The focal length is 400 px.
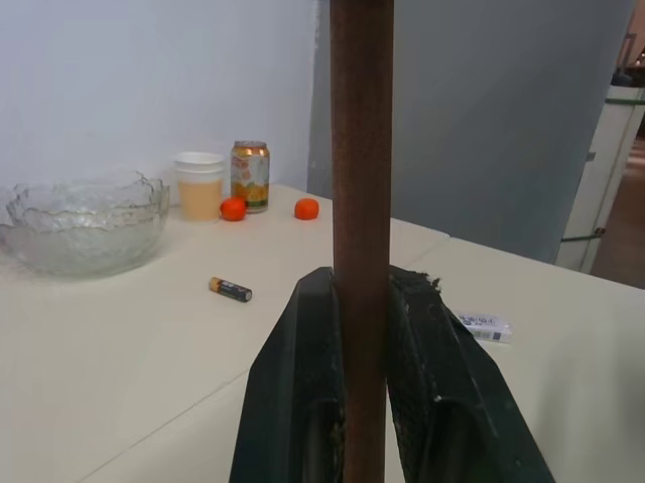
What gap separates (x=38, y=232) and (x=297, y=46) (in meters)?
0.616

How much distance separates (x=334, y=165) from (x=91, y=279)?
0.433 metres

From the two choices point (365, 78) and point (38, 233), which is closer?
point (365, 78)

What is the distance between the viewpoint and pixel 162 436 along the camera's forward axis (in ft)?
0.823

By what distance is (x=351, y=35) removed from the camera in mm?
69

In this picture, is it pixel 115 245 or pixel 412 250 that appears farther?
pixel 412 250

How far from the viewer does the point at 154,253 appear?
19.75 inches

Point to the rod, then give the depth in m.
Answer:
(362, 181), 0.075 m

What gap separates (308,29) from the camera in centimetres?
81.5

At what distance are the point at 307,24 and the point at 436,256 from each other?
561 mm

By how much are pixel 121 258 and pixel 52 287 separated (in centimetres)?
7.0

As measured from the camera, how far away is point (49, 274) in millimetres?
428

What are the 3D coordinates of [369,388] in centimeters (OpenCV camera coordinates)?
(1.0, 3.1, 8.6)

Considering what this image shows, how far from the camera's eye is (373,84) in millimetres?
71

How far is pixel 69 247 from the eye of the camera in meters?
0.393

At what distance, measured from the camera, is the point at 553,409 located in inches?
11.62

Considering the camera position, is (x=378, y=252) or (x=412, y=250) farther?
(x=412, y=250)

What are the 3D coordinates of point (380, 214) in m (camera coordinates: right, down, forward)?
(0.011, -0.006, 0.078)
